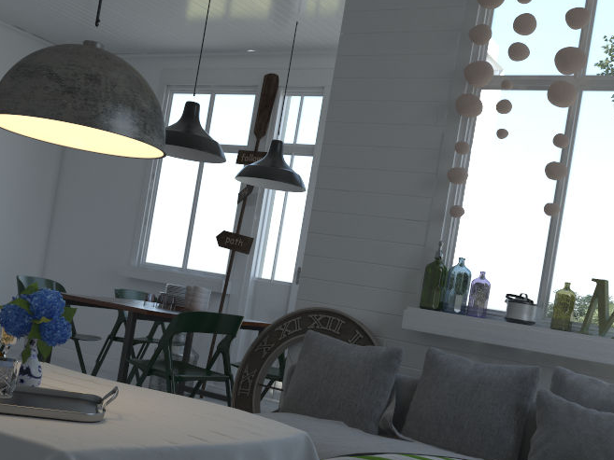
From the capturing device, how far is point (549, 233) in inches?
184

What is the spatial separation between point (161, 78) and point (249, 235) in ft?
7.53

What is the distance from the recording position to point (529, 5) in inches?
196

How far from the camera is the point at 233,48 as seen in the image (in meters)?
9.02

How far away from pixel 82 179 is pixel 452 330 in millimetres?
6586

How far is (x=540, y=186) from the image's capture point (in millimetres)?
4760

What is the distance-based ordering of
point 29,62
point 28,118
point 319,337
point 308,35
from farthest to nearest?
point 308,35 → point 319,337 → point 28,118 → point 29,62

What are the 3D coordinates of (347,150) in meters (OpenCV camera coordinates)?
(0.26, -0.51, 5.41)

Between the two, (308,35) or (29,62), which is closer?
(29,62)

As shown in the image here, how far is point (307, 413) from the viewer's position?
444cm

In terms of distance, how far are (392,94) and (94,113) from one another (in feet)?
9.75

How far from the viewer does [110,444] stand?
2158mm

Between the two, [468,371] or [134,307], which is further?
[134,307]

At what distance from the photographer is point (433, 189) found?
16.5 feet

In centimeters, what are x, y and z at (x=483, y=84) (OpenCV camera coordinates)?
(104, -85, 492)

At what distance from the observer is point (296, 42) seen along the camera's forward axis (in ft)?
27.6

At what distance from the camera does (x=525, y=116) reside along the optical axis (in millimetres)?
4881

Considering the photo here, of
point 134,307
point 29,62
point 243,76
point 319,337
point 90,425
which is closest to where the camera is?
point 90,425

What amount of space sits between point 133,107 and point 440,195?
267 cm

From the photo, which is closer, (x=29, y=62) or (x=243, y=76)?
(x=29, y=62)

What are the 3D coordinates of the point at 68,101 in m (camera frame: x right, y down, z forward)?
(-0.73, -0.39, 2.61)

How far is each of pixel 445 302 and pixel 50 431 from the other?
8212 millimetres

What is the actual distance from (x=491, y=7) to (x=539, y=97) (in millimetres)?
607
